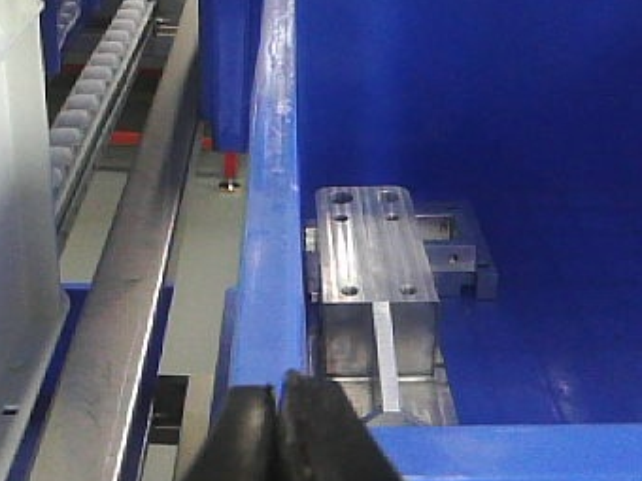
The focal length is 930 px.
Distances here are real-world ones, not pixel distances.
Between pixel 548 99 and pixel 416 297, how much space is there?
236 mm

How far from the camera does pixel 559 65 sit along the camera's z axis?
24.42 inches

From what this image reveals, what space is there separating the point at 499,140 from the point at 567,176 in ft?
0.194

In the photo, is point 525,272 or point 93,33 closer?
point 525,272

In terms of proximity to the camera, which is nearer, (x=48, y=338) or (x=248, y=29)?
(x=48, y=338)

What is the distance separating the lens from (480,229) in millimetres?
584

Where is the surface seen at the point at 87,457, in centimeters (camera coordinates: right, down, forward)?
(-9.4, 8.7, 37.9)

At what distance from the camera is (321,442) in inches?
3.89

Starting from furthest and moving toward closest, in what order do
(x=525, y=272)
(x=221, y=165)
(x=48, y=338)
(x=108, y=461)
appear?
(x=221, y=165), (x=525, y=272), (x=48, y=338), (x=108, y=461)

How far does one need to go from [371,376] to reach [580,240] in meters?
0.223

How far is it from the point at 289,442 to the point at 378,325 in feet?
1.137

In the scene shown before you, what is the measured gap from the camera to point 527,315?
1.782ft

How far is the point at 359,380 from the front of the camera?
1.509 ft

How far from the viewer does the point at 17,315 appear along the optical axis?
0.443 meters

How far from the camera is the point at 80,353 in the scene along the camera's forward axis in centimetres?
43.9

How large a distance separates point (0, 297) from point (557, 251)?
1.145 ft

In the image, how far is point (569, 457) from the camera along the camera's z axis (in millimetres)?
196

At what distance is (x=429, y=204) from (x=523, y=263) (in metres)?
0.069

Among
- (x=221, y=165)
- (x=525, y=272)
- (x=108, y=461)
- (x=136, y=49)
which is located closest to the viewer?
(x=108, y=461)

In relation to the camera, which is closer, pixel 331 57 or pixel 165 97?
pixel 331 57

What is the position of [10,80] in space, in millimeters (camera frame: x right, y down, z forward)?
(-134, -69, 398)

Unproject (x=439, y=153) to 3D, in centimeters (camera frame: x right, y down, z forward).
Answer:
(8.1, -6.0, 64.5)

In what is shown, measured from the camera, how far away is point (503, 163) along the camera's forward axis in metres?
0.652
